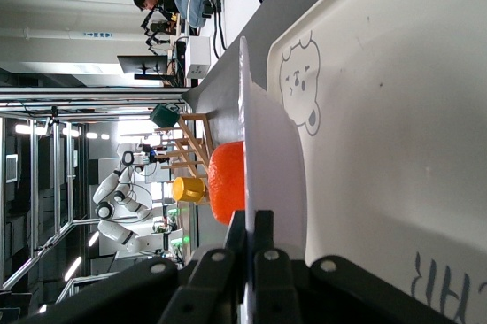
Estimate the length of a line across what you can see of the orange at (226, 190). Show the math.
Physical size ~ 5.9 cm
Endpoints: (225, 144), (227, 224)
Apparent size = sqrt((227 - 225)**2 + (224 - 144)**2) = 80 px
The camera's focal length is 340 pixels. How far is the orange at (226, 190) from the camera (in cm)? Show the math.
Distance = focal length * physical size / apparent size = 340 * 5.9 / 80 = 25.1 cm
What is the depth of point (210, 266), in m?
0.112
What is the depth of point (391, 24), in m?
0.212
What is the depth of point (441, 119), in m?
0.176
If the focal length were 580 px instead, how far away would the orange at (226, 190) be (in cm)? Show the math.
Distance = focal length * physical size / apparent size = 580 * 5.9 / 80 = 42.8 cm
